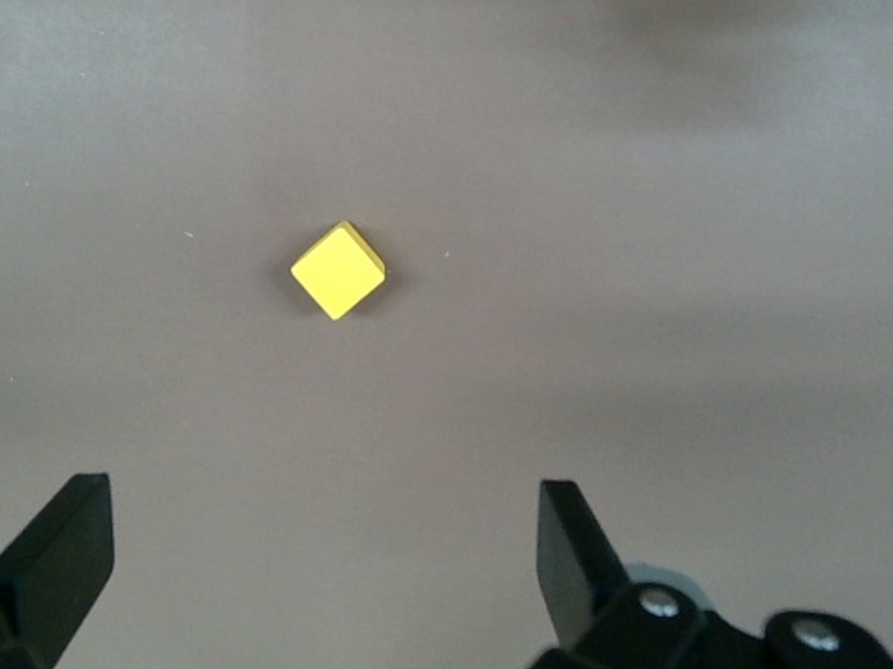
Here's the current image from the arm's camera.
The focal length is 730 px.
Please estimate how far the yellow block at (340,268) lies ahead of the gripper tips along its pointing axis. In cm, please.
Only counting the approach direction, the yellow block at (340,268) is forward of the fingertip plane by 35.0cm.

